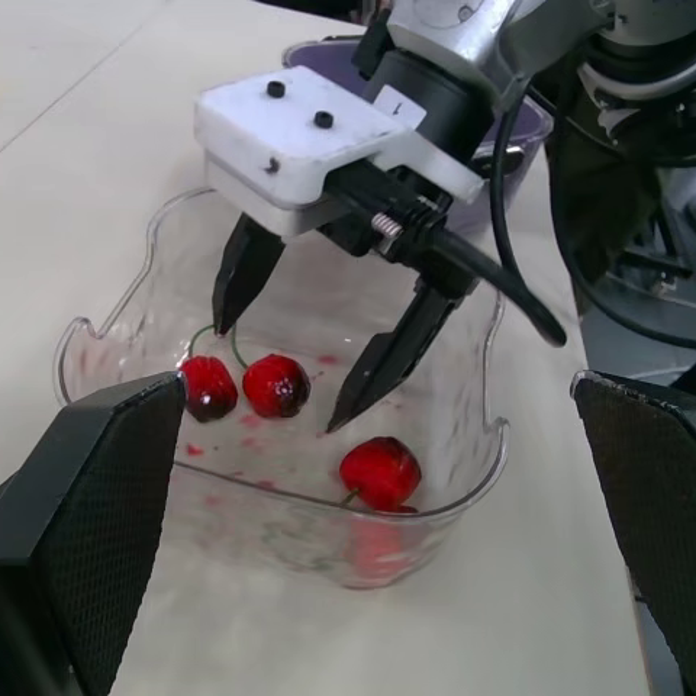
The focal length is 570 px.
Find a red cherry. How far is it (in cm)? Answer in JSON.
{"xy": [277, 387], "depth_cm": 26.3}
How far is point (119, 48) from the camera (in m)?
0.497
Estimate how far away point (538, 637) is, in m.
0.223
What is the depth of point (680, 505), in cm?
7.3
